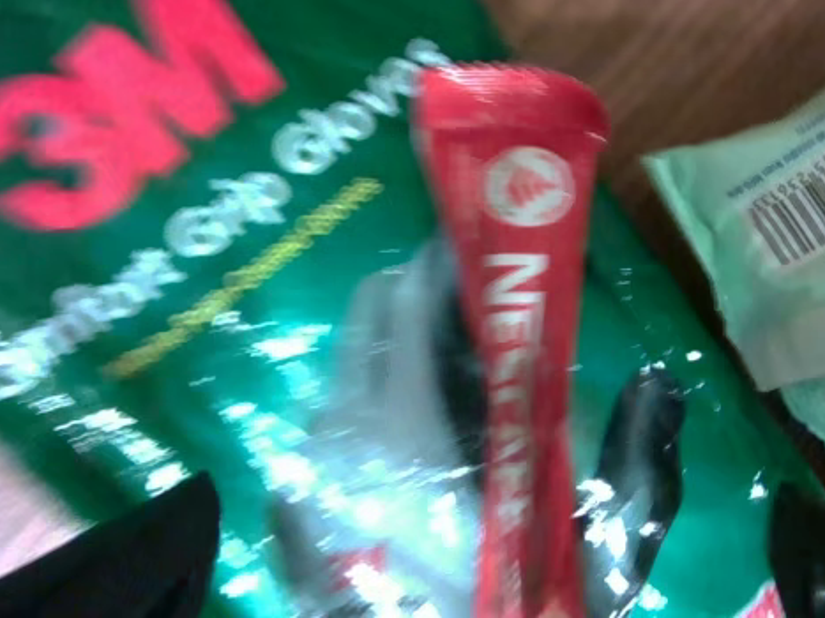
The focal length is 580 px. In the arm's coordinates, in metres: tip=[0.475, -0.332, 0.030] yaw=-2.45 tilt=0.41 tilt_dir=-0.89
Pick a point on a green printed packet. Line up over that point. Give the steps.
Green printed packet: at (182, 193)
Spot straight below the gripper: (491, 473)
Gap right in the picture ≈ -0.062 m
Gap up in the picture ≈ 0.055 m
Picture right, in the arm's axes = (cos(yaw), sin(yaw)) = (cos(-2.45), sin(-2.45)) = (-0.770, -0.638)
Picture up, in the arm's axes = (-sin(yaw), cos(yaw)) = (0.638, -0.770)
Move = gap right × picture right + gap up × picture up = -0.062 × (-0.770, -0.638) + 0.055 × (0.638, -0.770) = (0.083, -0.003) m
Goal = tip + move = (0.475, -0.332) + (0.083, -0.003) = (0.558, -0.335) m
Length of the move = √(0.083² + (-0.003)²) = 0.083 m
Lined up to begin with (within 0.02 m)? 0.083 ≥ 0.02, so no
